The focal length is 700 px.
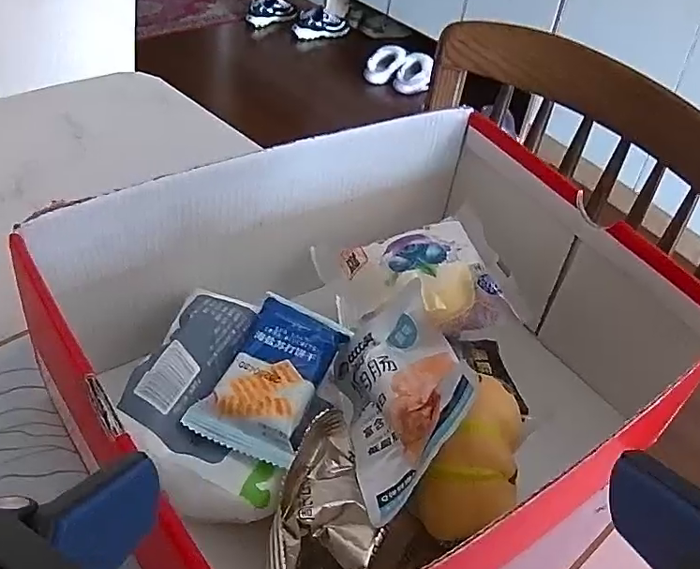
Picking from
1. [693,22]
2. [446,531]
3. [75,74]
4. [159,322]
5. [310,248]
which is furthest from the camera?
[693,22]

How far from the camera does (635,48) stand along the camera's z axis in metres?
1.744

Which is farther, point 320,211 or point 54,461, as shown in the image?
point 320,211

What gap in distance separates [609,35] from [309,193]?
5.650ft

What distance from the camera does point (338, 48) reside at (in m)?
2.608

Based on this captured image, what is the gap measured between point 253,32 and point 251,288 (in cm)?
245.4

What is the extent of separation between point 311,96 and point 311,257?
78.50 inches

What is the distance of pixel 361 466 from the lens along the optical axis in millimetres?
288

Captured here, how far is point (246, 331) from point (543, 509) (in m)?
0.166

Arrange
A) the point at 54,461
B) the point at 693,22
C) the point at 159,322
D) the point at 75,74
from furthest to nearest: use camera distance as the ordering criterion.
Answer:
1. the point at 693,22
2. the point at 75,74
3. the point at 159,322
4. the point at 54,461

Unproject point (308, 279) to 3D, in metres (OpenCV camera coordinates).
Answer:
(-0.025, -0.003, 0.425)

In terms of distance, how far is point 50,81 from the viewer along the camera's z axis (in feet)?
4.098

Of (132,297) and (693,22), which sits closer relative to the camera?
(132,297)

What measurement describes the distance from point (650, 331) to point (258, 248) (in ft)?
0.723

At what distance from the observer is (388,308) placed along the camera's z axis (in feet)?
1.115

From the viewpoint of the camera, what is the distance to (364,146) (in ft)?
1.263

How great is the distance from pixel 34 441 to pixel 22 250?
0.111 metres

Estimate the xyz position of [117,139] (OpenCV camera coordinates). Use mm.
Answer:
(-189, -117, 538)

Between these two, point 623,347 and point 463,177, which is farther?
point 463,177

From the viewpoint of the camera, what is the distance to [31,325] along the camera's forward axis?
299 mm

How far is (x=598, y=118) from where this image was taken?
78.0cm

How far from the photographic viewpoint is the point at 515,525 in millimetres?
234

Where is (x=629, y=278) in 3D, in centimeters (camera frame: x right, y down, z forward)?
(15.1, -0.3, 35.8)
